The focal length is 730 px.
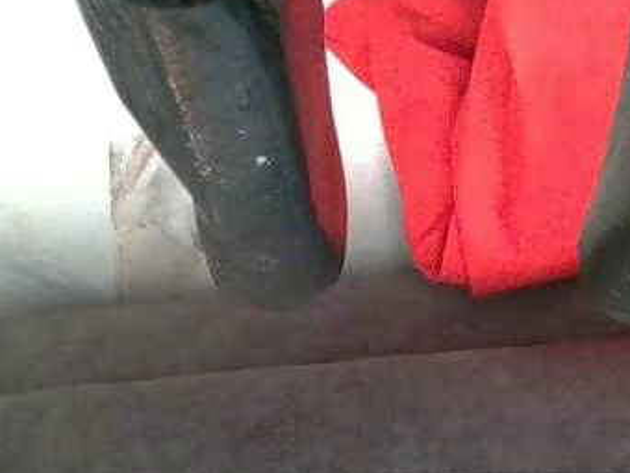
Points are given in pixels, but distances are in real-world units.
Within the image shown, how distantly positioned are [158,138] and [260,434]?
385mm

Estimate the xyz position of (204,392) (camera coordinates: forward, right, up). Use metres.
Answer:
(0.474, -0.070, -0.101)

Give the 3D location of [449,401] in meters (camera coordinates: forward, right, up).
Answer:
(0.420, 0.079, -0.098)

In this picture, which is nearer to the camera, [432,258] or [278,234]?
[278,234]

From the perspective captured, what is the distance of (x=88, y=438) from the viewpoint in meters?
0.455

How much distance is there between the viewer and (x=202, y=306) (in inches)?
24.84

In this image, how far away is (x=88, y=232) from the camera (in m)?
0.732

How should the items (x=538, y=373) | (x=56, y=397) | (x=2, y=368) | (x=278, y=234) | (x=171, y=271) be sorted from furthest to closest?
(x=171, y=271) > (x=2, y=368) > (x=56, y=397) > (x=538, y=373) > (x=278, y=234)

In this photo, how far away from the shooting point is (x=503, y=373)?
0.431m

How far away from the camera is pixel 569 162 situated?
42.6 cm

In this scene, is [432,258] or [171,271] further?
[171,271]

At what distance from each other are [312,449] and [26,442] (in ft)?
0.597

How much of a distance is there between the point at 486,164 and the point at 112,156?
0.367 meters

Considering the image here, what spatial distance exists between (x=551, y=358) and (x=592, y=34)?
19.2 centimetres

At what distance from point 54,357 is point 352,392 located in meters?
0.264

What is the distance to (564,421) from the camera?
386 mm

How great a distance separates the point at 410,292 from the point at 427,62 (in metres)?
0.180

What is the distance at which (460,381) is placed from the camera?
43.3cm

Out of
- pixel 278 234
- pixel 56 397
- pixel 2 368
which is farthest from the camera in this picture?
pixel 2 368

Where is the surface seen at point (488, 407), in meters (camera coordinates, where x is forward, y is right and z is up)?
(0.409, 0.100, -0.099)

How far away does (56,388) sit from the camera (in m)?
0.514

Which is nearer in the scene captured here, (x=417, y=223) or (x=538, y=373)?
(x=538, y=373)

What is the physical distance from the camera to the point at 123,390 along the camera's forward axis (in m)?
0.494
